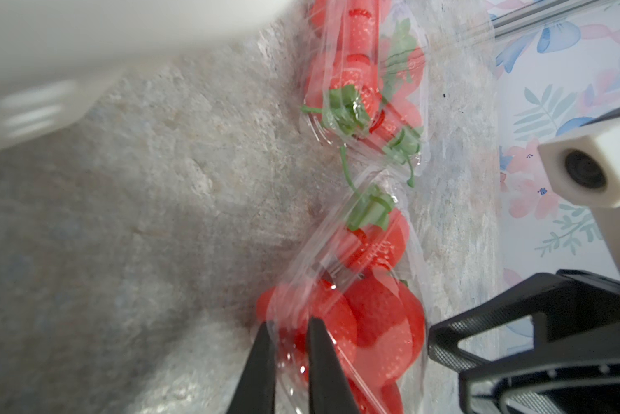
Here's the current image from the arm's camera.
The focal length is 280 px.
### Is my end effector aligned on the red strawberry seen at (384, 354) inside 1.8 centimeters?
no

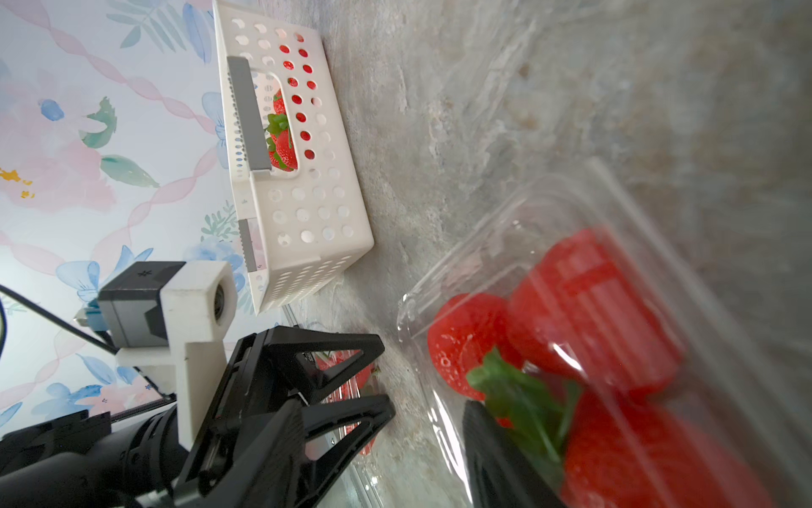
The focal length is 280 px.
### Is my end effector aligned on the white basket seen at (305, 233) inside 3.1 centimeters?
no

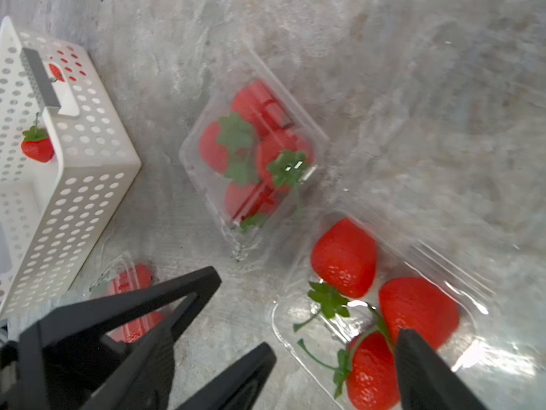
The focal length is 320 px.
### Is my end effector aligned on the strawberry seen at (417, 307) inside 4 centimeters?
no

